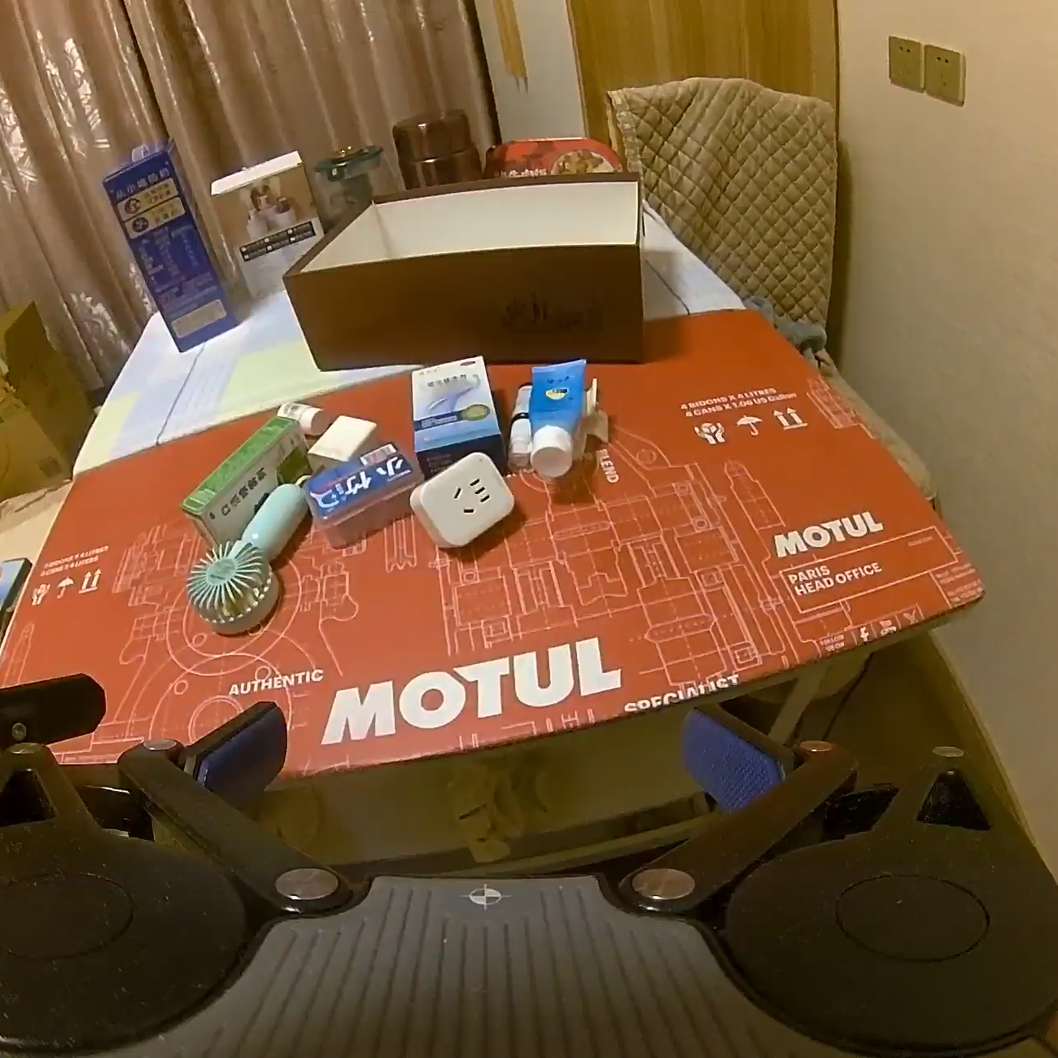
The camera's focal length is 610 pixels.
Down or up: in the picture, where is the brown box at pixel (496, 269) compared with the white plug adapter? up
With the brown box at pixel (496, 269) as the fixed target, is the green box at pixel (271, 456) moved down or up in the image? up
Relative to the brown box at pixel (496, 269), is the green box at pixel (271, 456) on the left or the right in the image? left
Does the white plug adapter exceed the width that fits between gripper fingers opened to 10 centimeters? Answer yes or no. no
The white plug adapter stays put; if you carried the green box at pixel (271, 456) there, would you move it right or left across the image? right
